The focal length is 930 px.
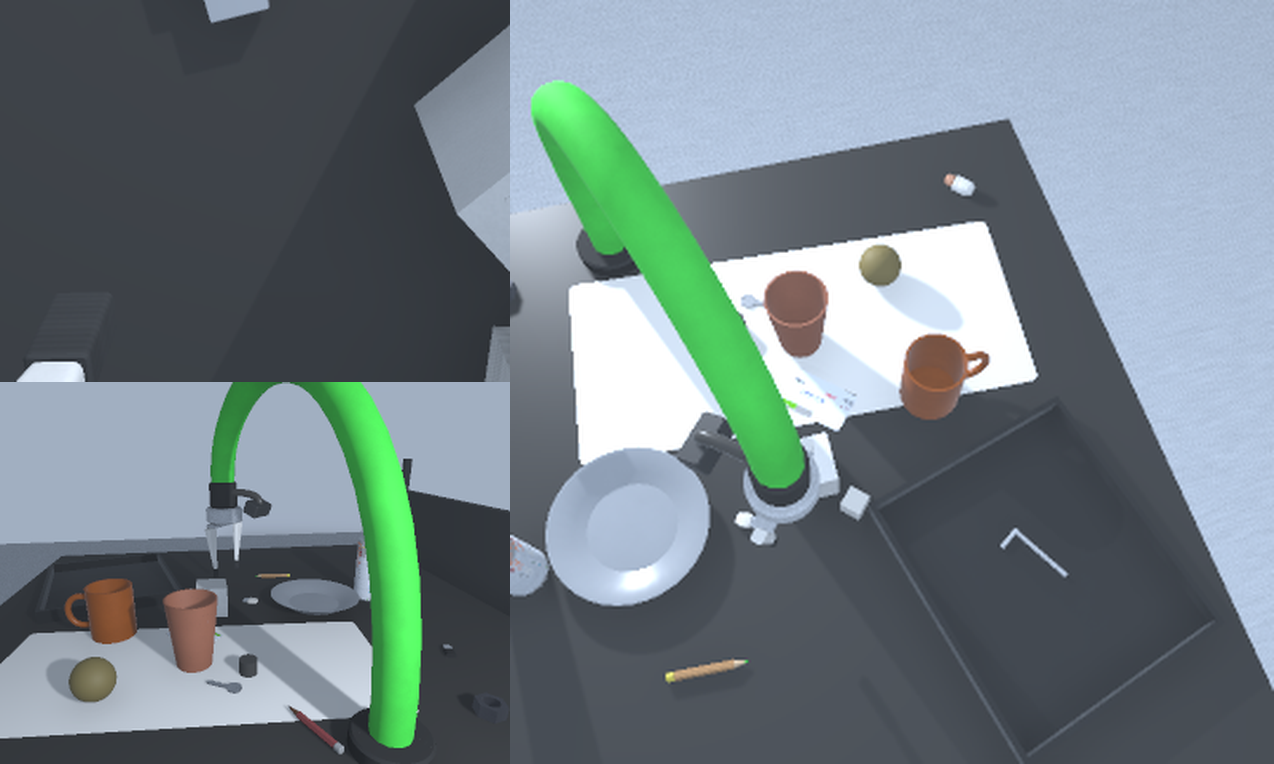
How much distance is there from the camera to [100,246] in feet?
0.691

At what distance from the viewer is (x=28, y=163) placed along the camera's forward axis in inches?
8.02

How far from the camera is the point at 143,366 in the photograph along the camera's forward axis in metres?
0.222

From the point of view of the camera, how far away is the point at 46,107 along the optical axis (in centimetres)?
19.9

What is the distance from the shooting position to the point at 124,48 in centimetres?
19.3

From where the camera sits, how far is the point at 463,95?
0.583ft

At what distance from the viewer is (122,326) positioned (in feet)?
0.715

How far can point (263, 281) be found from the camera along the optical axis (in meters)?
0.212

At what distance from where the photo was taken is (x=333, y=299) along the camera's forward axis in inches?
8.39
